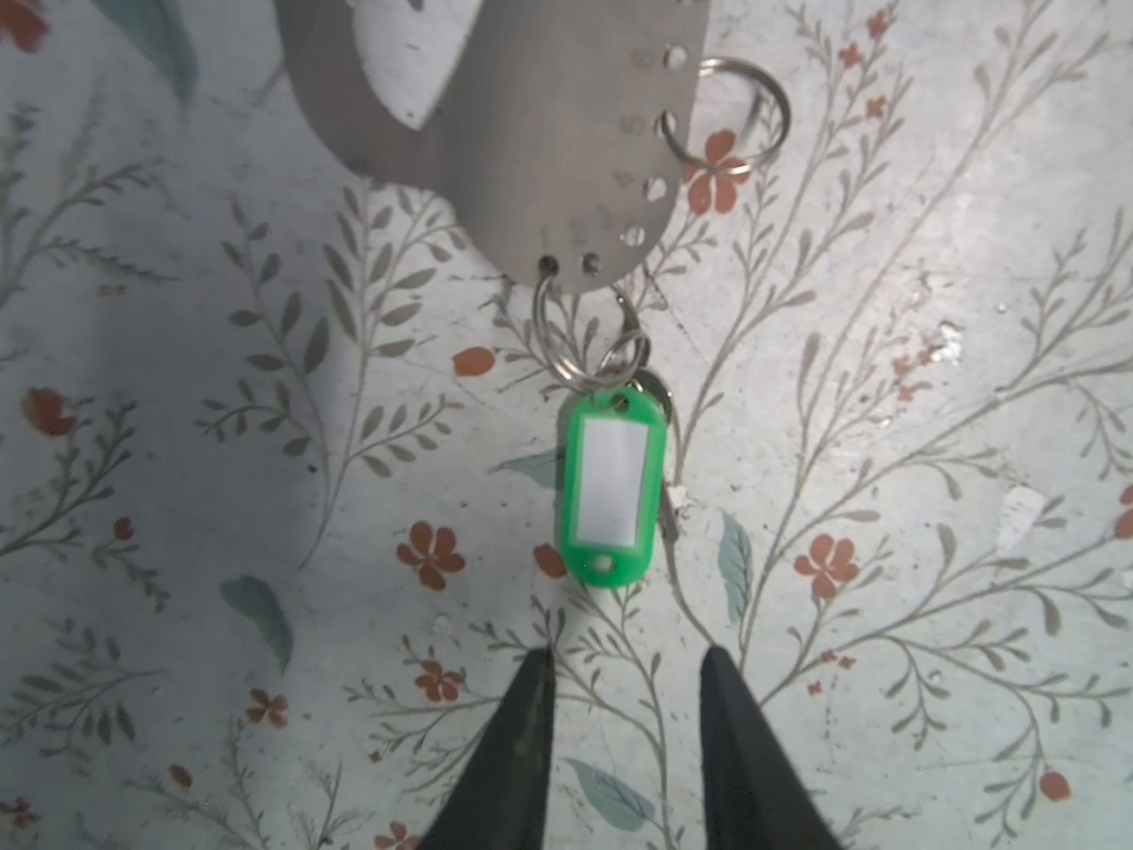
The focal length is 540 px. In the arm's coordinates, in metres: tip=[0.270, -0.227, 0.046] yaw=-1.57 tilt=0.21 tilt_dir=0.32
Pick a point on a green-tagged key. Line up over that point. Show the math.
Green-tagged key: at (608, 491)
Spot straight below the gripper: (627, 564)
Gap right in the picture ≈ -0.005 m
Gap up in the picture ≈ 0.018 m
Picture right, in the arm's axes = (cos(yaw), sin(yaw)) = (cos(-1.57), sin(-1.57)) = (0.001, -1.000)
Picture up, in the arm's axes = (-sin(yaw), cos(yaw)) = (1.000, 0.001)
Move = gap right × picture right + gap up × picture up = -0.005 × (0.001, -1.000) + 0.018 × (1.000, 0.001) = (0.018, 0.005) m
New position = tip + move = (0.270, -0.227) + (0.018, 0.005) = (0.288, -0.222) m
Distance to move = √(0.018² + 0.005²) = 0.019 m
Lined up to begin with (within 0.02 m)? 0.019 < 0.02, so yes
